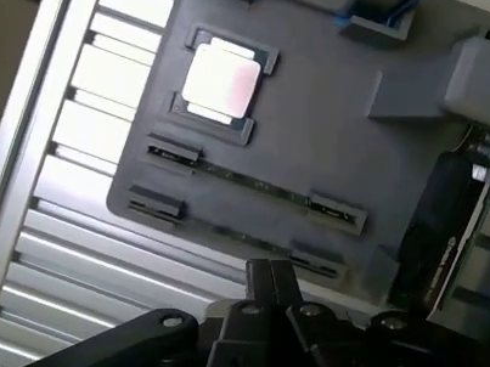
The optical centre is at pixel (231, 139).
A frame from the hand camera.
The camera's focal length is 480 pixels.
Express the location of the square processor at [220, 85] relative to the camera as a 3D vector in meters, with the axes being x right, y down, z forward.
(-0.007, -0.033, 0.298)

